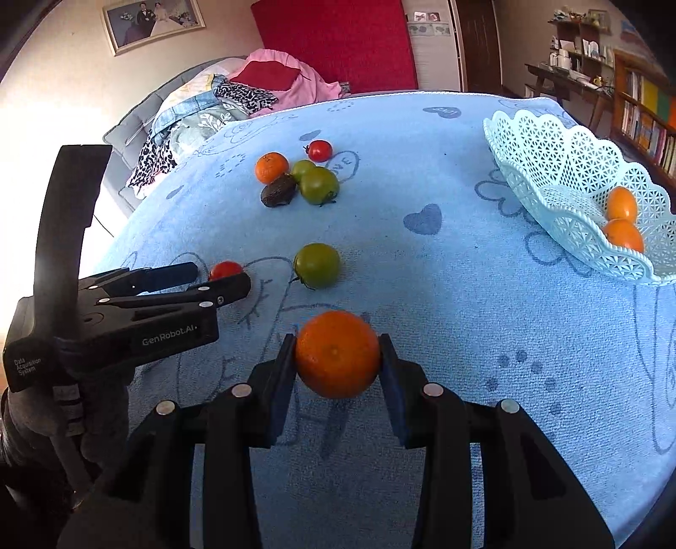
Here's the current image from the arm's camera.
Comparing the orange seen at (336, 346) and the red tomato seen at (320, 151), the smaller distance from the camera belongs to the orange.
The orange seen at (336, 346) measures 4 centimetres across.
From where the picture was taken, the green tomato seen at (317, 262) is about 16 centimetres away.
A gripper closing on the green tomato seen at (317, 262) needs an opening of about 3 centimetres.
